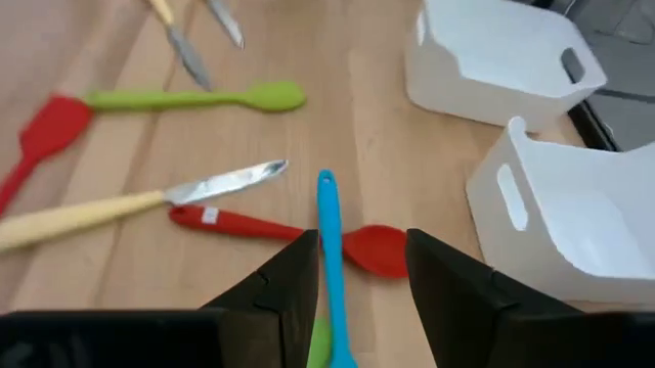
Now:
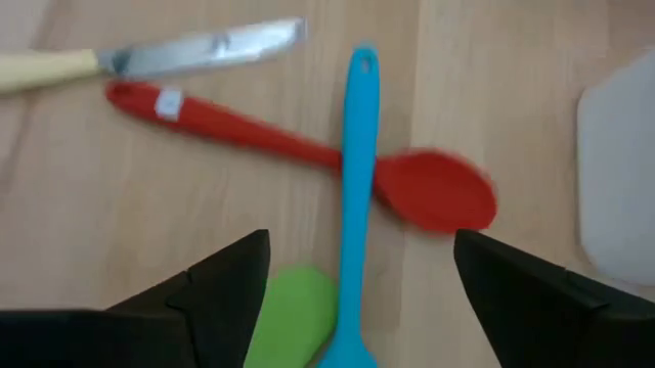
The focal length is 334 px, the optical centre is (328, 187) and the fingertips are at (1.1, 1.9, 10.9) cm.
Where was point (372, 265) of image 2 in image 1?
[350, 306]
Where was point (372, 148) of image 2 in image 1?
[338, 228]
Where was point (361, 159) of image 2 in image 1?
[333, 236]
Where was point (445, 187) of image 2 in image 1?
[389, 246]
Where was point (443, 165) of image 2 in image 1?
[387, 232]
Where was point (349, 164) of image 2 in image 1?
[326, 239]
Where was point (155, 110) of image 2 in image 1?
[201, 221]
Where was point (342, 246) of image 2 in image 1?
[329, 293]
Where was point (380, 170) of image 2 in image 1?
[345, 240]
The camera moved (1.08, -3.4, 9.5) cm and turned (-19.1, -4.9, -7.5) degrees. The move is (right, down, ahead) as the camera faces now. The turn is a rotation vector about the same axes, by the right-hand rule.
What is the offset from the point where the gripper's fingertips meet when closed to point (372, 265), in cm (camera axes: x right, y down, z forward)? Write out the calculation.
Match in image 1: (350, 306)
Lens distortion: small
Corrected for the turn = (350, 306) rotated by (19.1, 4.9, 7.5) degrees = (369, 194)
Disparity in y = 194 − 265 = -71 px
Pixels from centre = 194 − 187 = 7 px
Depth = (focal length × move down − pixels from centre × move ahead) ÷ disparity = (334 × (-3.4) − 7 × 9.5) ÷ (-71) = (-1135.6 − 66.5) ÷ (-71) = -1202.1 ÷ (-71) = 16.9 cm
Right of the camera = (x − centre x) × depth ÷ focal length = (372 − 328) × 16.9 ÷ 334 = 2.2 cm
Down from the camera = (y − centre y) × depth ÷ focal length = (265 − 187) × 16.9 ÷ 334 = 3.9 cm
From the fingertips = (right, down, depth) − fingertips = (2.2, 3.9, 16.9) − (1.1, 1.9, 10.9) = (1.1, 2.0, 6.0) cm
Would the fingertips close on that exact spot? no
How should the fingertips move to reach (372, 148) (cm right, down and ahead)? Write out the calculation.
Match in image 1: (338, 228)
Lens distortion: small
Corrected for the turn = (338, 228) rotated by (19.1, 4.9, 7.5) degrees = (369, 118)
Disparity in y = 118 − 148 = -30 px
Pixels from centre = 118 − 187 = -69 px
Depth = (focal length × move down − pixels from centre × move ahead) ÷ disparity = (334 × (-3.4) − (-69) × 9.5) ÷ (-30) = (-1135.6 − (-655.5)) ÷ (-30) = -480.1 ÷ (-30) = 16.0 cm
Right of the camera = (x − centre x) × depth ÷ focal length = (372 − 328) × 16.0 ÷ 334 = 2.1 cm
Down from the camera = (y − centre y) × depth ÷ focal length = (148 − 187) × 16.0 ÷ 334 = -1.9 cm
From the fingertips = (right, down, depth) − fingertips = (2.1, -1.9, 16.0) − (1.1, 1.9, 10.9) = (1.0, -3.8, 5.1) cm
Would the fingertips close on that exact spot? no
